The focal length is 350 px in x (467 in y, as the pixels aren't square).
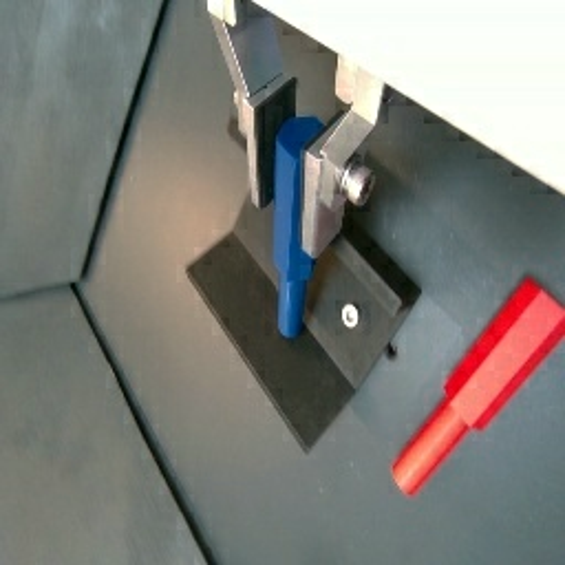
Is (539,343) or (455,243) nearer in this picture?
(539,343)

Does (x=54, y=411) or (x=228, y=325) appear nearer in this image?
(x=228, y=325)

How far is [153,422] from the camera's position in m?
0.32

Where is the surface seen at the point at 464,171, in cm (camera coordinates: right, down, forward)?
(9.7, -4.3, 17.6)

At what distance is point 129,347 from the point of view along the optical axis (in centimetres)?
33.7

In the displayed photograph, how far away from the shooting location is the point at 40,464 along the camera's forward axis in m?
0.31

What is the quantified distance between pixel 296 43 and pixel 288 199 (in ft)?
0.41

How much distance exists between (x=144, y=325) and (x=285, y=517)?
180 millimetres

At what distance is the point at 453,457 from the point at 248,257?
0.15 m

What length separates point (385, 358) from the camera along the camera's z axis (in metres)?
0.20

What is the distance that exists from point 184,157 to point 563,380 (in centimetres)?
26.8

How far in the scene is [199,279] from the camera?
23.1cm

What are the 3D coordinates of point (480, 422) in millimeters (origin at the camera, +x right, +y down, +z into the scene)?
(96, 50, 161)

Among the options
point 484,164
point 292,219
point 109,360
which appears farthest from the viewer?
point 109,360

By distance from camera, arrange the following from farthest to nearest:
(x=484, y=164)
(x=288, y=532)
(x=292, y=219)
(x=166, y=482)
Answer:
(x=166, y=482)
(x=288, y=532)
(x=484, y=164)
(x=292, y=219)

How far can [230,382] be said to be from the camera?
26.7 centimetres

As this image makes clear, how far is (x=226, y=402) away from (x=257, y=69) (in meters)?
0.20

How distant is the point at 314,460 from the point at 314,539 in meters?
0.04

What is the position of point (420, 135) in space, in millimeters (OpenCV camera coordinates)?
(78, -60, 186)

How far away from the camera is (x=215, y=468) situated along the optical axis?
0.28 metres

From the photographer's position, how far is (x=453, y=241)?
18.0 centimetres

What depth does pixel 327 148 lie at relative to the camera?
0.11 m

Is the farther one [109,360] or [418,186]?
[109,360]
